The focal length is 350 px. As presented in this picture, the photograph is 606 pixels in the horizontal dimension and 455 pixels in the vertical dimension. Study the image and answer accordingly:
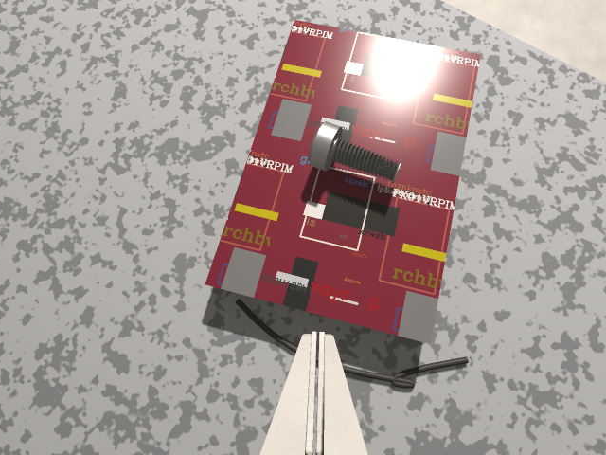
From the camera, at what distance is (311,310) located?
8.68 inches

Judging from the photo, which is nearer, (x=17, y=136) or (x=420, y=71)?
(x=420, y=71)

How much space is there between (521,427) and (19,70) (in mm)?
477

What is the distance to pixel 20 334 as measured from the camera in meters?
0.26

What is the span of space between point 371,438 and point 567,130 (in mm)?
269

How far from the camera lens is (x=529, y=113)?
10.46 inches

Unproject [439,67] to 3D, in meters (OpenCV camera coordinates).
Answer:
(0.104, -0.120, 0.256)

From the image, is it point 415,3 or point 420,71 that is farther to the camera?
point 415,3

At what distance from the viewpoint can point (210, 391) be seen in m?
0.24

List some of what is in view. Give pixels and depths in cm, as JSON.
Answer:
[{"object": "bolt", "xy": [347, 154], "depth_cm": 22.2}, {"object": "book", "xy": [343, 212], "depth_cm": 23.5}]

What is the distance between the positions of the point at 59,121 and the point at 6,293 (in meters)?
0.14

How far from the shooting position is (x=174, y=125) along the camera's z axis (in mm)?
293

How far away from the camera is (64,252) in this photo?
0.897ft

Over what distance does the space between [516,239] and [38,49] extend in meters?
0.43

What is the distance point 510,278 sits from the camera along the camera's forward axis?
23.6 cm

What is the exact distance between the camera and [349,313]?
21.8 cm

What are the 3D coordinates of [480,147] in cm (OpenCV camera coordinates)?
(13.9, -6.2, 26.2)
